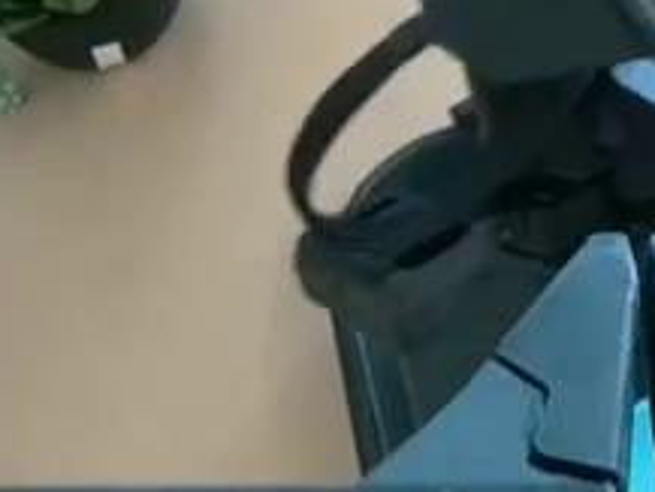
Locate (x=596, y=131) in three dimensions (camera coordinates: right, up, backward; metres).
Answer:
(0.069, 0.029, -0.243)

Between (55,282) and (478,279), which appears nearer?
(478,279)

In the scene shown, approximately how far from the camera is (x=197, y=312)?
0.437 m

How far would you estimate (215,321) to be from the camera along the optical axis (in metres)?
0.432

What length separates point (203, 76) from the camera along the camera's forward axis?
0.503 meters

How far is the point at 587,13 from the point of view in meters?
0.182

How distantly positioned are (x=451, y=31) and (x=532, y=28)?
0.016 metres

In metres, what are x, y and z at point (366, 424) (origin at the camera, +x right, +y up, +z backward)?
(0.017, -0.066, -0.380)

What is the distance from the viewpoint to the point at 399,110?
46.5 cm

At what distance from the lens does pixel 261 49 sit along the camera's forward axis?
0.504m

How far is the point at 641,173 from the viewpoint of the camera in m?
0.246

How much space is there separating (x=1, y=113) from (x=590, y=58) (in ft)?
1.286

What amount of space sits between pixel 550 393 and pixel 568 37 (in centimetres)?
13.1

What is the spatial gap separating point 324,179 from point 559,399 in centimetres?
39.2

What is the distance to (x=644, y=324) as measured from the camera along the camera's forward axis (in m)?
0.088

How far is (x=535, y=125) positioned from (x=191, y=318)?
0.747 ft

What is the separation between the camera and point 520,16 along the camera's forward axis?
18.3 cm

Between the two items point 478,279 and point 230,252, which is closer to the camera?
point 478,279

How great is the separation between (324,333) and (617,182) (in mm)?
187

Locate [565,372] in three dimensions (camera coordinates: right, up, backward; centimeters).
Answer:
(1.7, -0.9, -7.1)

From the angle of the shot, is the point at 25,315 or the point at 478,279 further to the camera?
the point at 25,315
